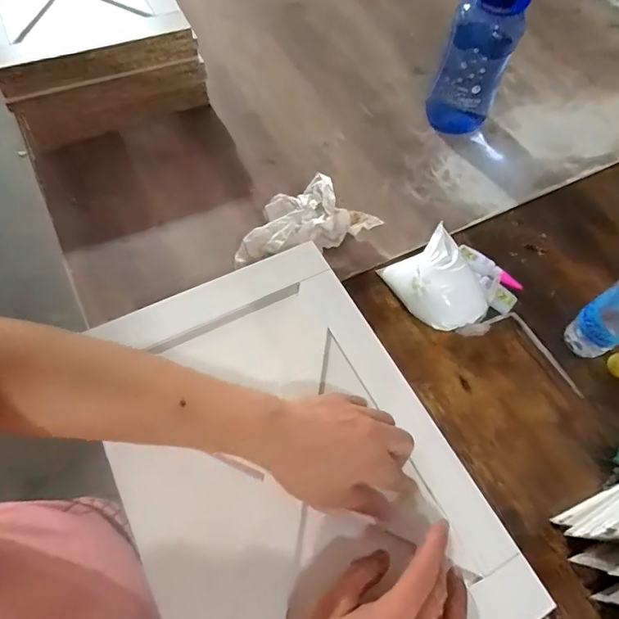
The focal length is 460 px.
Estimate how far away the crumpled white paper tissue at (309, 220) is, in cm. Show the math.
Edge pixels: (235, 266), (383, 223)
Physical size ≈ 21.7 cm
Size in the image = sqrt((383 - 235)^2 + (266 - 223)^2) = 154 px
Distance = focal length * physical size / size in the image = 460 * 21.7 / 154 = 64.8 cm
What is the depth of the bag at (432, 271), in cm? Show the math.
Edge pixels: (417, 254), (472, 324)
Physical size ≈ 12.1 cm
Size in the image = sqrt((472 - 417)^2 + (324 - 254)^2) = 89 px
Distance = focal length * physical size / size in the image = 460 * 12.1 / 89 = 62.5 cm
